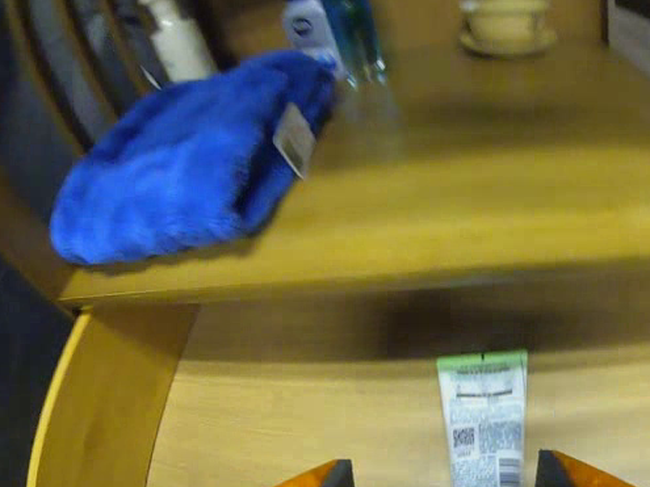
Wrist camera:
Find the depth of pixel <493, 112>. (Unit: inches)
Answer: Roughly 10.2 inches.
What's the distance from my viewpoint to the tube seen at <485, 454>? (Unit: inches)
Answer: About 7.8 inches.
Can you tell how far pixel <430, 361> is from the camera? (Unit: inches)
Answer: Depth: 10.2 inches.
Quick check: how far is the tube seen at <485, 454> from pixel <120, 328>? (Unit: inches)
Answer: ~10.4 inches
Is pixel <581, 169> nearer the camera than pixel <120, 328>, or is it the reverse?
Answer: pixel <581, 169>
Measure the straight-line distance from pixel <116, 99> to pixel <493, 112>. (Unit: inches)
Answer: roughly 12.0 inches
Depth reading at pixel <364, 263>? (Unit: inches)
Answer: Roughly 7.4 inches from the viewpoint.
How far is pixel <135, 61> from me, looking through this camera? (Unit: inches)
Answer: 13.2 inches from the camera.
